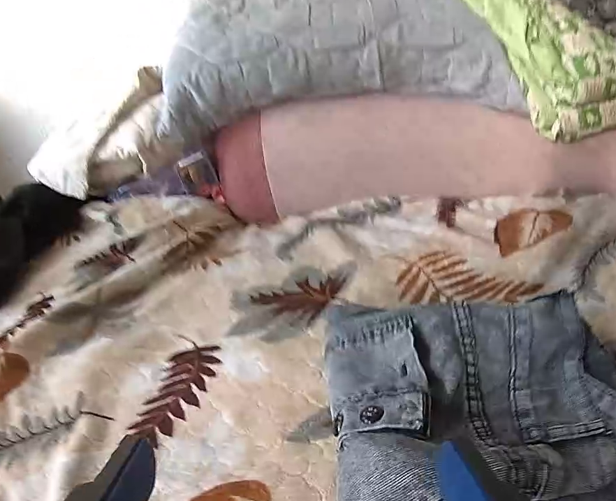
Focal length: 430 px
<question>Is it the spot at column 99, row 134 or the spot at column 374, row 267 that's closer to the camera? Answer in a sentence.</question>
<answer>Between the spot at column 99, row 134 and the spot at column 374, row 267, the lens is nearest to the spot at column 374, row 267.</answer>
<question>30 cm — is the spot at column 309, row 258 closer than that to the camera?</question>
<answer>Nope.</answer>
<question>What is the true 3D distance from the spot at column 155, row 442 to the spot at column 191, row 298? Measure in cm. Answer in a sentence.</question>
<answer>The vector from the spot at column 155, row 442 to the spot at column 191, row 298 has a length of 21.7 cm.</answer>
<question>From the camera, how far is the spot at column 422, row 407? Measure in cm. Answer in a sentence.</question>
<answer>In camera coordinates, the spot at column 422, row 407 has a depth of 23.8 cm.</answer>
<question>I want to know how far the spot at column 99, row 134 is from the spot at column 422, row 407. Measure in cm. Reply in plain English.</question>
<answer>Straight-line distance, the spot at column 99, row 134 to the spot at column 422, row 407: 71.1 cm.</answer>
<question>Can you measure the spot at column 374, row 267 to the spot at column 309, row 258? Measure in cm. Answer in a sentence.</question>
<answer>Between the spot at column 374, row 267 and the spot at column 309, row 258, the distance is 8.9 cm.</answer>
